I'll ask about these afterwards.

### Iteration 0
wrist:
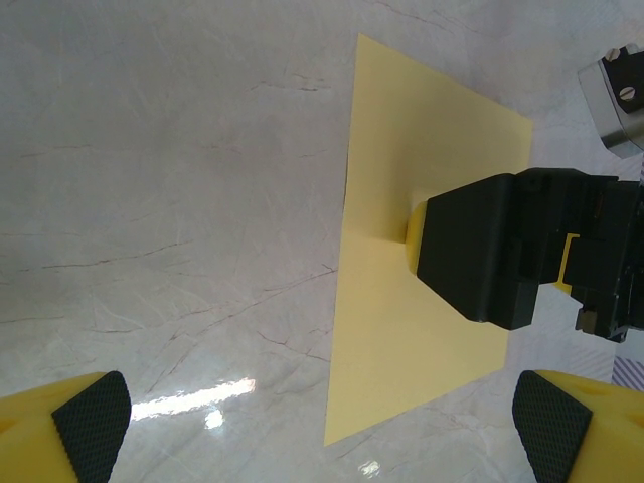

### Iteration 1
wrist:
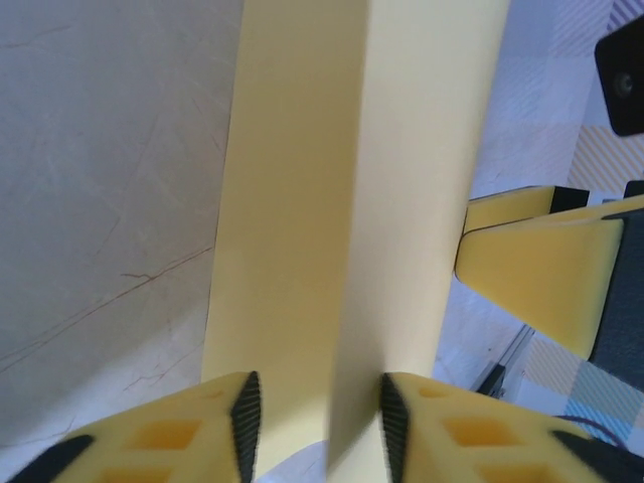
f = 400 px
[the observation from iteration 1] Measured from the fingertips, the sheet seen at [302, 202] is 4.5 cm away.
